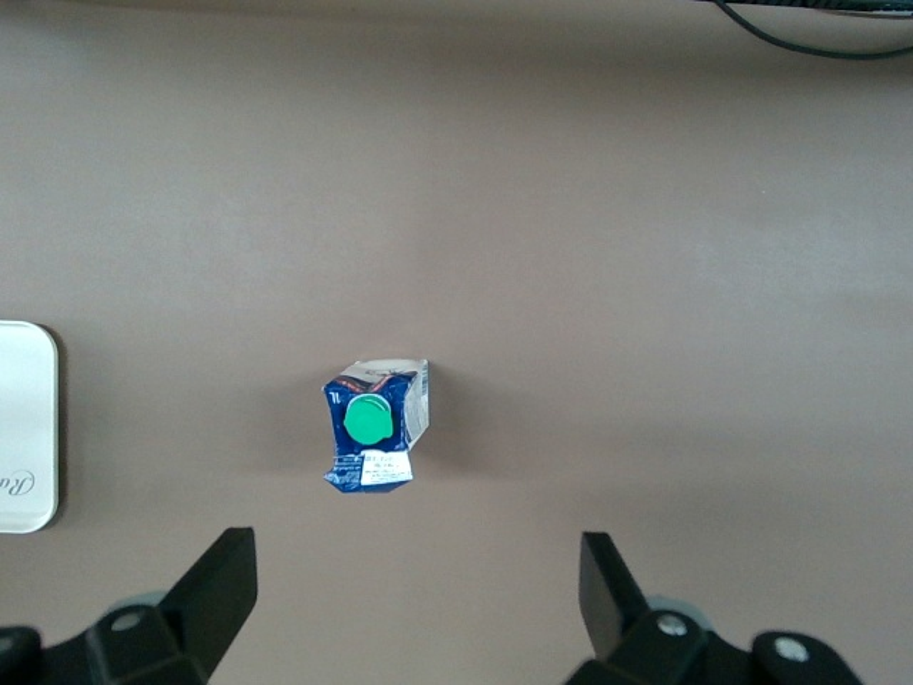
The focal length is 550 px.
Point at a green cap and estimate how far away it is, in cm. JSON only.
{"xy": [368, 417], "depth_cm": 37.4}
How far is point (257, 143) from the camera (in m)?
0.55
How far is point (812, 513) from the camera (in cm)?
57.6
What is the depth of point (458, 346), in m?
0.56
